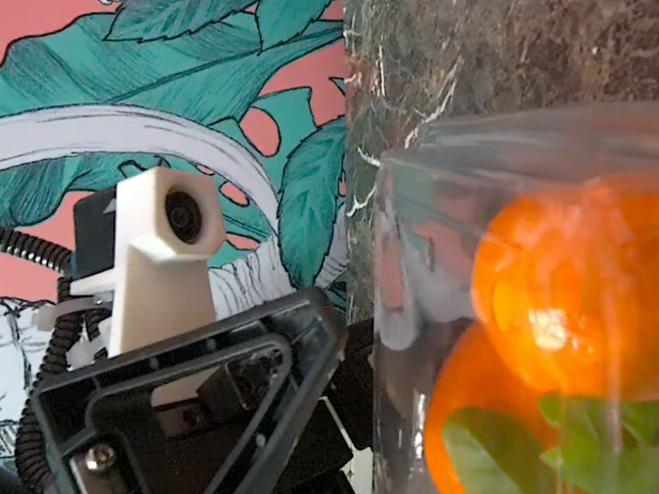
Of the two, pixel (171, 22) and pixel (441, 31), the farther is pixel (171, 22).
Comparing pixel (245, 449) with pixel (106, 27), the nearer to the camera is pixel (245, 449).
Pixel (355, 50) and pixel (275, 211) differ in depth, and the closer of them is pixel (355, 50).
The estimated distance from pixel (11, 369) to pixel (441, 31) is 0.467 m.
